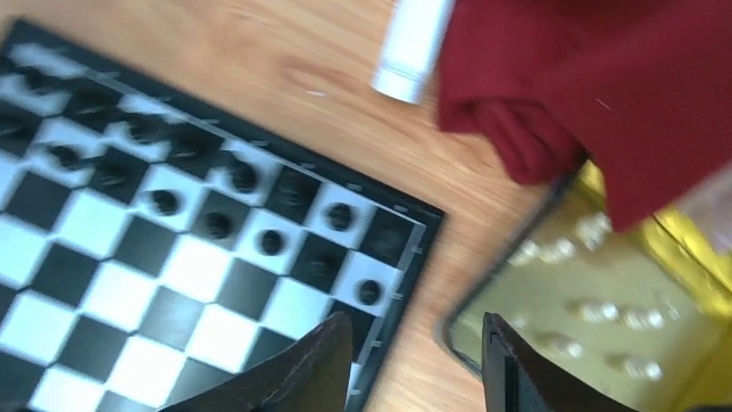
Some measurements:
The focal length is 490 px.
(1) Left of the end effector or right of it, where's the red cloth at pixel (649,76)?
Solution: right
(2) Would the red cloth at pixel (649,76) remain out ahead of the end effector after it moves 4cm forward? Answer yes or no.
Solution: yes
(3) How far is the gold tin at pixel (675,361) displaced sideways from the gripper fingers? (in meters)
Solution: 0.177m to the right
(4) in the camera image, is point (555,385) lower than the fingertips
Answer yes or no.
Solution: yes
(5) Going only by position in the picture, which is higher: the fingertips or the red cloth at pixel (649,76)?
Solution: the red cloth at pixel (649,76)
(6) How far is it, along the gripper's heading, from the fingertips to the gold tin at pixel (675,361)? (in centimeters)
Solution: 8.9cm
